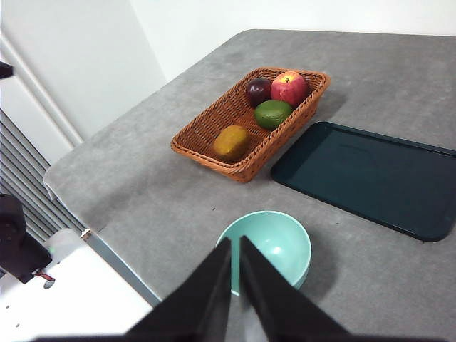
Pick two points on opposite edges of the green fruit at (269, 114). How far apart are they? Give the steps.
Actual span ≈ 6.1 cm
Endpoints: (259, 125), (282, 101)
Span in pixels = √((282 - 259)² + (125 - 101)²) = 33 px
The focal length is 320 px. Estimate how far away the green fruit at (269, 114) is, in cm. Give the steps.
Distance = focal length × actual span / span in pixels = 320 × 6.1 / 33 = 59.2 cm
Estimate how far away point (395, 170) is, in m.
0.479
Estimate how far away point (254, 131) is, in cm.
63.8
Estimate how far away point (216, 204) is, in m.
0.540
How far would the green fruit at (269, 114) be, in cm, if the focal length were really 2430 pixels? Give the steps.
Distance = focal length × actual span / span in pixels = 2430 × 6.1 / 33 = 449.2 cm
